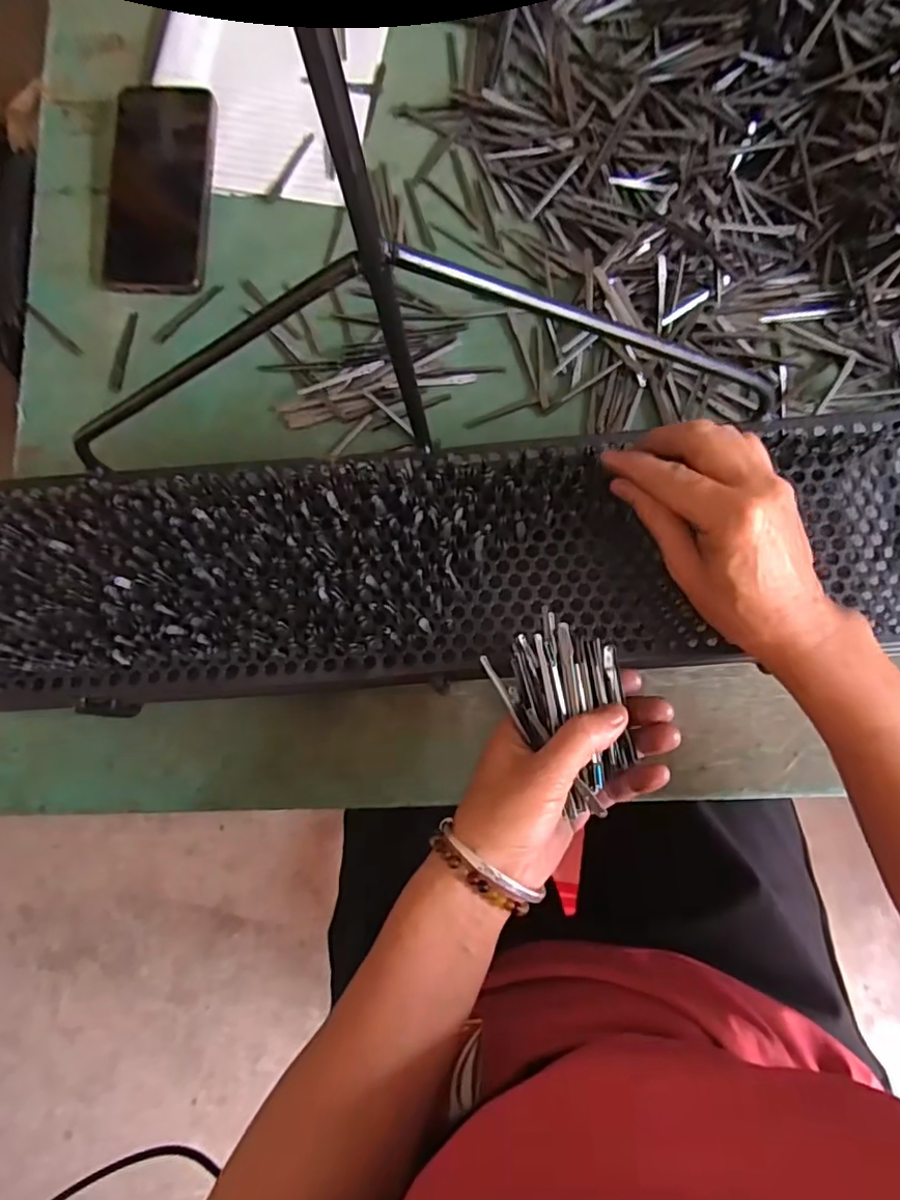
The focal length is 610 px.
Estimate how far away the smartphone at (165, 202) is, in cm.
47.7
